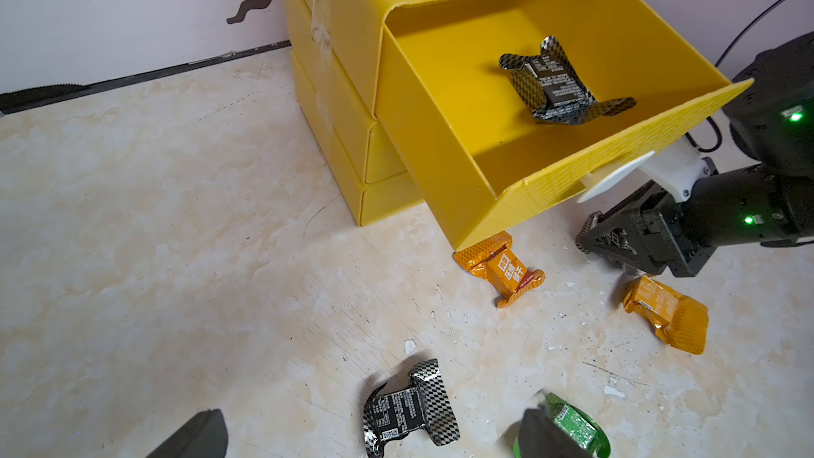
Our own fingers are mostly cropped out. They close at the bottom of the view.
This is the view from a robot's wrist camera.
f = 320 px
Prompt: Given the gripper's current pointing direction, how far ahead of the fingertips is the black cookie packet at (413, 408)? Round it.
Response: About 0.13 m, forward only.

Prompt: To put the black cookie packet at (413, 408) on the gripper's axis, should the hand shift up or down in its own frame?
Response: It's down in the gripper's frame.

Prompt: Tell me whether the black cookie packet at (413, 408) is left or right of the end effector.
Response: From what I can see, right.

